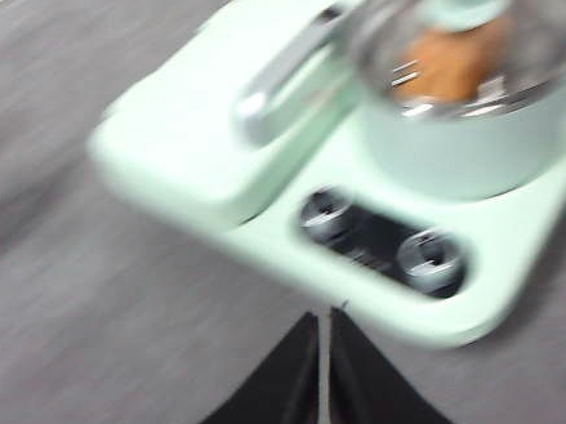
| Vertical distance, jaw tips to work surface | 0.272 m. |
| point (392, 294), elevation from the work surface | 0.054 m. |
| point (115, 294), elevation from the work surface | 0.000 m. |
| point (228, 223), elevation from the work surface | 0.057 m. |
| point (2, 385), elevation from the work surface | 0.000 m. |
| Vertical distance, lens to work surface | 0.384 m. |
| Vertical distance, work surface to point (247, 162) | 0.087 m. |
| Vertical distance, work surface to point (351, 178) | 0.054 m. |
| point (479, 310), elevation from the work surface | 0.053 m. |
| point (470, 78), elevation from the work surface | 0.120 m. |
